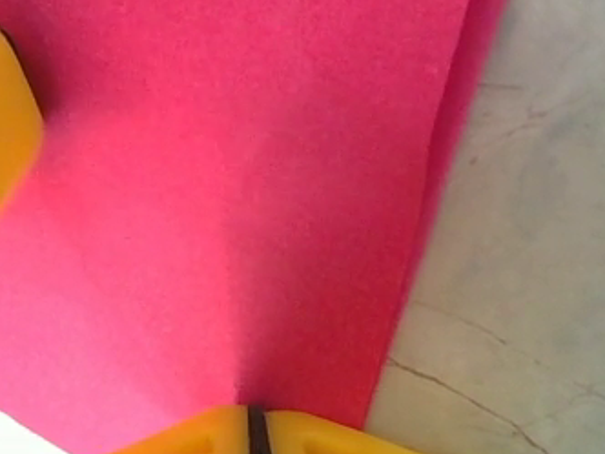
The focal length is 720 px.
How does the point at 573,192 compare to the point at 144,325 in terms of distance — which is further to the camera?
the point at 144,325

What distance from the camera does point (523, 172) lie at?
0.064 meters

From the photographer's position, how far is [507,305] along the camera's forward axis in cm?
7.1

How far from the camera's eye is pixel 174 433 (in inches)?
3.22

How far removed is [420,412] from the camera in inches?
3.22

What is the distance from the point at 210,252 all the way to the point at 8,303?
0.040m

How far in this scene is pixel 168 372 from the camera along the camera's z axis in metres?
0.094

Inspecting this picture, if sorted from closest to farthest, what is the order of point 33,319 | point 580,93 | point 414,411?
1. point 580,93
2. point 414,411
3. point 33,319

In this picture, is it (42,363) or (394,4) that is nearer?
(394,4)

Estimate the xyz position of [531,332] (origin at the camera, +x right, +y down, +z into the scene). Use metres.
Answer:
(0.022, 0.010, 0.071)

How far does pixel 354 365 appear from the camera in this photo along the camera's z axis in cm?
8.1

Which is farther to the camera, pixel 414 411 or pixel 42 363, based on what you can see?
pixel 42 363

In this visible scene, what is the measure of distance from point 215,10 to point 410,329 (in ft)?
0.125

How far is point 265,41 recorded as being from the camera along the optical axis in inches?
2.57

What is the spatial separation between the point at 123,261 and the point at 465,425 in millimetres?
44

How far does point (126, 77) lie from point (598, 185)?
0.153 feet

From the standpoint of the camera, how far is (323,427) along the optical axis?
0.275 ft

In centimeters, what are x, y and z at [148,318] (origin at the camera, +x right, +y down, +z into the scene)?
(-2.0, 1.1, 9.1)

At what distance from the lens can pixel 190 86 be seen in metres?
0.071

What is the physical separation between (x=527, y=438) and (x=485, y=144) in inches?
1.29

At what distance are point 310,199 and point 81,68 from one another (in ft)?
0.096

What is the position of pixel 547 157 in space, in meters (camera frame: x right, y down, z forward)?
(0.021, -0.006, 0.062)

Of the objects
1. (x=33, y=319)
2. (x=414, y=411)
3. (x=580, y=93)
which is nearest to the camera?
(x=580, y=93)
